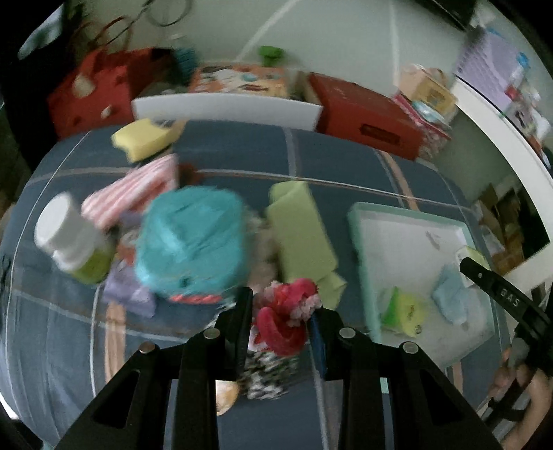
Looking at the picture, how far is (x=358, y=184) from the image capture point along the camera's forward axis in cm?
33.7

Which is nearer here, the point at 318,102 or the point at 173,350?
the point at 173,350

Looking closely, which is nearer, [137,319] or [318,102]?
[137,319]

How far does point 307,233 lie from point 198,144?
0.755 ft

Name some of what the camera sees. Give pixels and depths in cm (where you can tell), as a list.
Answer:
- teal plush (190, 239): 13.6 cm
- white-capped bottle (71, 236)
- yellow sponge (145, 137): 26.3 cm
- green folded cloth (301, 236): 23.0 cm
- pink striped cloth (137, 190): 19.8 cm
- tray (360, 242): 23.6 cm

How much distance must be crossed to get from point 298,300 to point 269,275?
3.76 inches

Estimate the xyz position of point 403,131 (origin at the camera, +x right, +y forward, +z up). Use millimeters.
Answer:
(368, 507, 279)

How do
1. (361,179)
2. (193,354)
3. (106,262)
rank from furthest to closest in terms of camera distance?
(361,179), (106,262), (193,354)

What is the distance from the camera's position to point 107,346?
0.462 feet

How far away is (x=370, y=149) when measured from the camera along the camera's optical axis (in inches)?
16.65

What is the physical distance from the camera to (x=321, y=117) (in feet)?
1.674

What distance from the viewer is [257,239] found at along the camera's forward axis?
177mm

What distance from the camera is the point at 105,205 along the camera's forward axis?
194 mm

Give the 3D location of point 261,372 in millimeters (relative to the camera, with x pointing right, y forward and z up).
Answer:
(-12, 145, -119)

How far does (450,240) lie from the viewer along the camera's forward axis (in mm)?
315

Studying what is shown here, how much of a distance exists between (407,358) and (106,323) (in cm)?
25.3

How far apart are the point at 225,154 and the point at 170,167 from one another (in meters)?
0.111

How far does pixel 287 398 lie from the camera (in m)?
0.155
